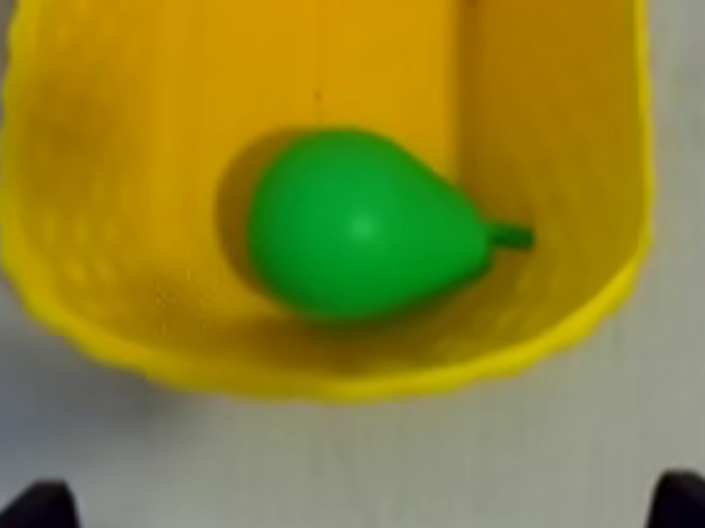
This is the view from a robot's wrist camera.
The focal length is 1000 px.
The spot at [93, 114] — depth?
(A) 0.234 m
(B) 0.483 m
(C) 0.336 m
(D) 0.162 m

(C) 0.336 m

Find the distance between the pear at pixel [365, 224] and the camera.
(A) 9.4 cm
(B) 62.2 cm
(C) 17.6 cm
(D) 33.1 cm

(D) 33.1 cm

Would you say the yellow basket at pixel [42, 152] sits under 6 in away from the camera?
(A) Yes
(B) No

(B) No

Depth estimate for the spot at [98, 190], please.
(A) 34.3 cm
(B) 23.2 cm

(A) 34.3 cm

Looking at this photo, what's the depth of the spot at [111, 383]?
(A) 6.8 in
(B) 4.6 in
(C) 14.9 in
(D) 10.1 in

(C) 14.9 in

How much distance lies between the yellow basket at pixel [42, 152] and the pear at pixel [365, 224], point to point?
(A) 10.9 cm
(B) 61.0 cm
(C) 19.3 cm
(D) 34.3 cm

(A) 10.9 cm

